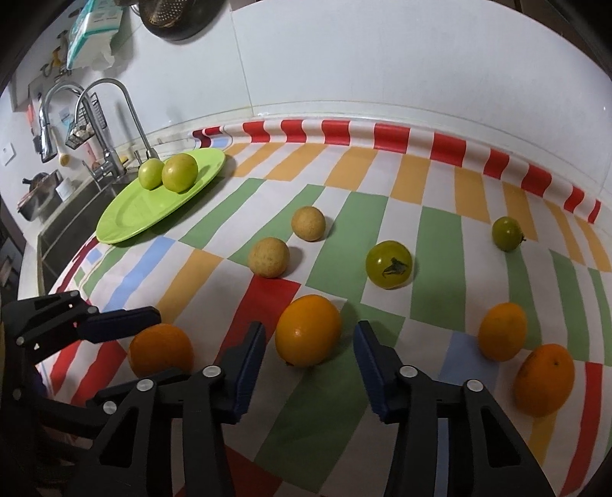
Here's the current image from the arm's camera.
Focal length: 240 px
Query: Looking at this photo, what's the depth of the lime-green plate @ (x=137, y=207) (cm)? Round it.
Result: 27 cm.
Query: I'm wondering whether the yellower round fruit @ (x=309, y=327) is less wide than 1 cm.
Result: No.
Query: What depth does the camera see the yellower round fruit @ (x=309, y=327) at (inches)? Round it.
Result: 4 in.
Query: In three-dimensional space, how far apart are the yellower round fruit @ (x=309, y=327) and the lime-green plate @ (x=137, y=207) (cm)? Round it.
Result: 32 cm.
